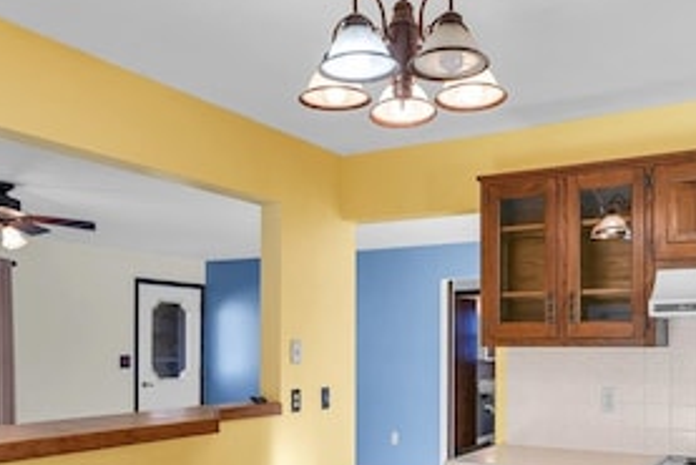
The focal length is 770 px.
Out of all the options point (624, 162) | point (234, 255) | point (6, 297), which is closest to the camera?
point (624, 162)

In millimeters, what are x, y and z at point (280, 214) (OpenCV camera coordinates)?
(-318, -69, 3794)

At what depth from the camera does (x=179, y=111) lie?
10.8 ft

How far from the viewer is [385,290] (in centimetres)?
725

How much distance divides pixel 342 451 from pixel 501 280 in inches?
55.4

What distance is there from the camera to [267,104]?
134 inches

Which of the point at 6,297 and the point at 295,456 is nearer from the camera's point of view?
the point at 295,456

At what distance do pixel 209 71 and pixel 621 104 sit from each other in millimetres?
1708

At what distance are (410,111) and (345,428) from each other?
2.53 m

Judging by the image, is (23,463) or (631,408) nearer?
(23,463)

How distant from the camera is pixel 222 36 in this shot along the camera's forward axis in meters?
2.72

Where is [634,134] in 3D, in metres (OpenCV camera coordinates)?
(1.27, -0.42, 3.38)

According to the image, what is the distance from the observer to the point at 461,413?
22.8ft

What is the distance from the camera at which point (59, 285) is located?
7185 millimetres

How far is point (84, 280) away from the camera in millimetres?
7400

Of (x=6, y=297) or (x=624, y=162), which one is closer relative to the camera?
(x=624, y=162)

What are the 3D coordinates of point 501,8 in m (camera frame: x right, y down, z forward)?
(0.48, -0.68, 2.47)

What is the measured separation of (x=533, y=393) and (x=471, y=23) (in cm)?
181

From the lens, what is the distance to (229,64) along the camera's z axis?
9.74 feet

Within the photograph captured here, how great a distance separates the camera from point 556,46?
2746mm

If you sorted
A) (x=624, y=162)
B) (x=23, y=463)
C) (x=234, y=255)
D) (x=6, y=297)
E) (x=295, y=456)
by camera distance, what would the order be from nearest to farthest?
(x=23, y=463) < (x=624, y=162) < (x=295, y=456) < (x=6, y=297) < (x=234, y=255)

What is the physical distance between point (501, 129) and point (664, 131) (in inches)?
29.2

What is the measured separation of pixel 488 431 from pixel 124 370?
3665mm
